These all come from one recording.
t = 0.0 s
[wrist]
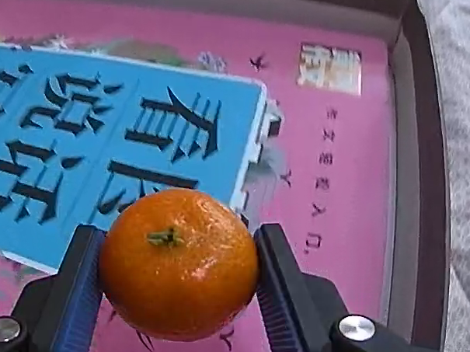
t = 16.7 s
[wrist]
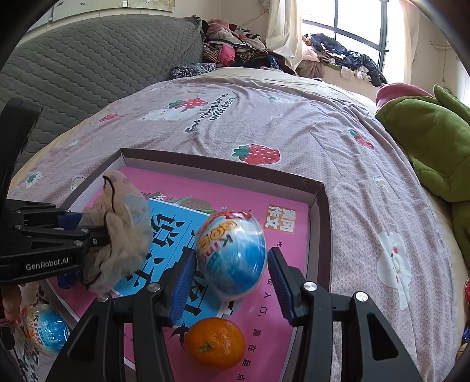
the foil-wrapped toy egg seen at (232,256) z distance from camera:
0.097 m.
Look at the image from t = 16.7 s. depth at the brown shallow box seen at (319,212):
0.173 m.
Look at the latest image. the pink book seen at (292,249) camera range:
0.158 m.
